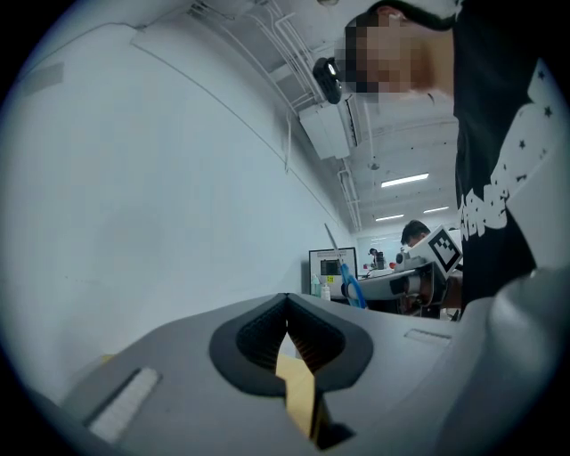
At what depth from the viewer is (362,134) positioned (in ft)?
7.465

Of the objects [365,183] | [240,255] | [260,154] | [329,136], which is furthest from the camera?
[365,183]

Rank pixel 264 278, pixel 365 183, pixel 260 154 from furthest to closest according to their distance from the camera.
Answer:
pixel 365 183
pixel 260 154
pixel 264 278

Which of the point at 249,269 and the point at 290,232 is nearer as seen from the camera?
the point at 249,269

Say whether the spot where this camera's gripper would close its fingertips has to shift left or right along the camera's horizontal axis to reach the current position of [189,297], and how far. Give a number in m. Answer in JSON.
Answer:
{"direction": "left", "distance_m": 0.399}

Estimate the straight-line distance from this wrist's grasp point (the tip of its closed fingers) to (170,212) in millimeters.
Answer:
583

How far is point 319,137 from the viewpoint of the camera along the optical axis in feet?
5.910

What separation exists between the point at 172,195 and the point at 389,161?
4.618 m

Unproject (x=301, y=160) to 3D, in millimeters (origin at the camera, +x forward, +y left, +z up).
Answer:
(1907, -231, 1014)

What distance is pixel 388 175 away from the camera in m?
3.555

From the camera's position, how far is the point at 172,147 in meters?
0.445

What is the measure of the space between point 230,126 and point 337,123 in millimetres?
1536

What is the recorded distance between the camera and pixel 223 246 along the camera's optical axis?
2.059 feet

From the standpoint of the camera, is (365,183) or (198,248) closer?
(198,248)

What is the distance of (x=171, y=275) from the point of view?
40.2 centimetres

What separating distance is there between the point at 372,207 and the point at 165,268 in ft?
21.883

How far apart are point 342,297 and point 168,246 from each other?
1184 millimetres

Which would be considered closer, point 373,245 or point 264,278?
point 264,278

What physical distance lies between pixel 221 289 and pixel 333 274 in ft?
2.860

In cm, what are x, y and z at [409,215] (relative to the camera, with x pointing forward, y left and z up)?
(491.8, -567.7, 57.7)

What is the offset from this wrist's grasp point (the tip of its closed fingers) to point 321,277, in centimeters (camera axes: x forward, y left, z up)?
(99.7, -29.4, -38.1)

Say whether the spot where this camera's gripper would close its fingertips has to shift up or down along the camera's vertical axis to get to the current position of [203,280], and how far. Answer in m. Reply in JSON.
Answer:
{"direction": "down", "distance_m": 0.175}

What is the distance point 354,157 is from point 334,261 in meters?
3.263

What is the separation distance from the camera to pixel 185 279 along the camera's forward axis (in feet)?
1.459

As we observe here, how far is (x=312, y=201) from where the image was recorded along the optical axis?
1939 mm

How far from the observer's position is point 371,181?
12.819ft

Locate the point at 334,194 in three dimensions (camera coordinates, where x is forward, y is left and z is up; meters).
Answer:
(4.014, -1.510, 1.035)
